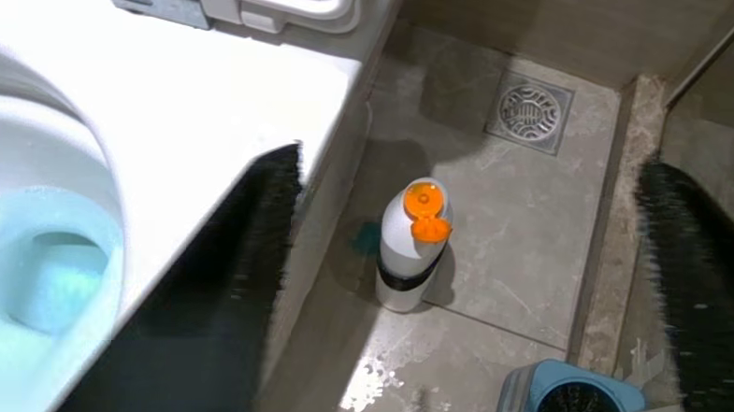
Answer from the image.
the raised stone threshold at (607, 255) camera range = 68.4 cm
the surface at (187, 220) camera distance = 31.6 cm
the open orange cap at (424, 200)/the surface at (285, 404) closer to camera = The open orange cap at (424, 200)
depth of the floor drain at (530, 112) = 79.9 cm
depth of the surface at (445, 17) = 80.1 cm
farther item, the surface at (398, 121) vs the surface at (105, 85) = The surface at (398, 121)
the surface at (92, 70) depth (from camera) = 34.1 cm
